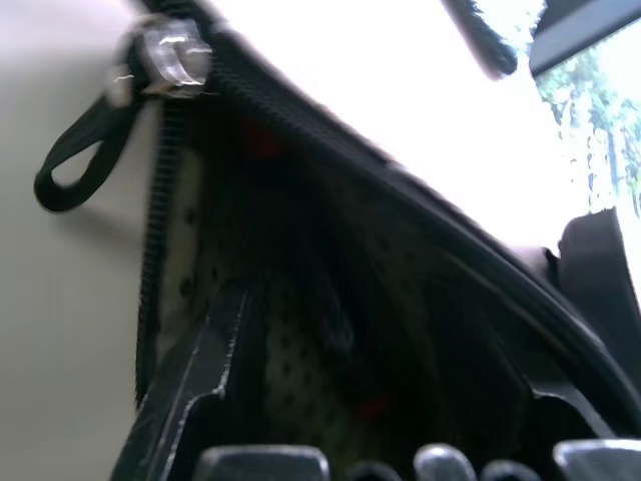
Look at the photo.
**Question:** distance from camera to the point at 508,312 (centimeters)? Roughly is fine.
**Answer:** About 7 centimeters from the camera.

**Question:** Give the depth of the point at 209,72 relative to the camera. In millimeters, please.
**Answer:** About 80 millimeters.

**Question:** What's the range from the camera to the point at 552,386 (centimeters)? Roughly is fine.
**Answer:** Its depth is about 6 centimeters.

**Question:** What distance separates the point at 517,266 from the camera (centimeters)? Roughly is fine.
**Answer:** Looks like 8 centimeters.

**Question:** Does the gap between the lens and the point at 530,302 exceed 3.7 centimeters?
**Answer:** Yes

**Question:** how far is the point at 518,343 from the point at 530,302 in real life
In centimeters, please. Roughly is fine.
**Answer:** approx 1 centimeter

